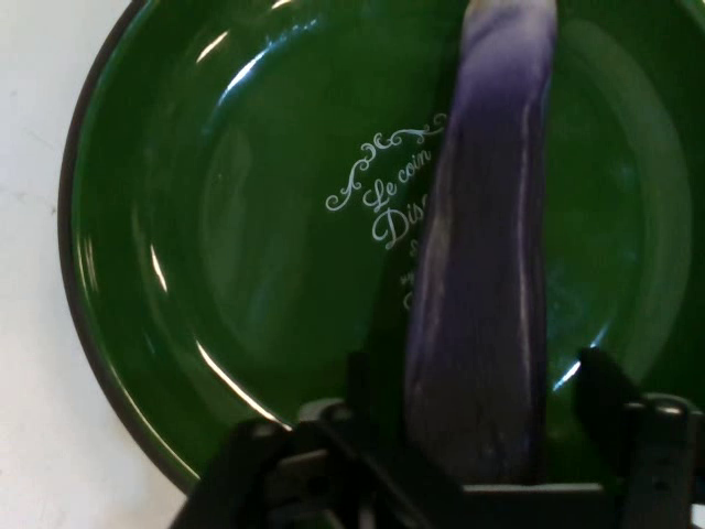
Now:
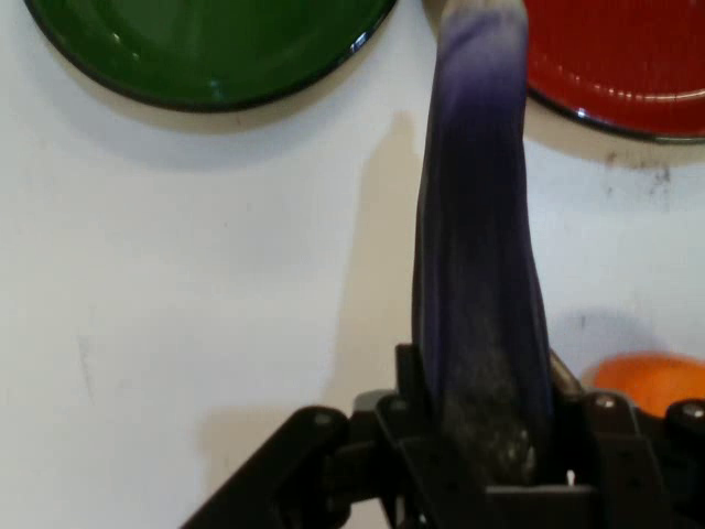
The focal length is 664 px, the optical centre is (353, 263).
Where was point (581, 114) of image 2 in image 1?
out of view
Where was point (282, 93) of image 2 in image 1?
out of view
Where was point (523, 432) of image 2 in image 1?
moved
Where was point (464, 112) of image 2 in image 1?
moved
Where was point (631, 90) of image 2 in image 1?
out of view
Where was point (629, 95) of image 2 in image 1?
out of view
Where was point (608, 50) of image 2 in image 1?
out of view
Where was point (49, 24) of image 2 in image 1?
[107, 363]
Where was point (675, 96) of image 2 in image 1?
out of view
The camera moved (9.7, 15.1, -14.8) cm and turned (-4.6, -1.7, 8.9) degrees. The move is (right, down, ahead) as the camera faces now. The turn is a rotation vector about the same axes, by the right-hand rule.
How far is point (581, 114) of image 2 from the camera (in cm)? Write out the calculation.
Match in image 1: out of view, so can't triangulate
Estimated depth: about 32.8 cm
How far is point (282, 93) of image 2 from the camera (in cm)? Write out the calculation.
Match in image 1: out of view, so can't triangulate
Estimated depth: about 34.3 cm
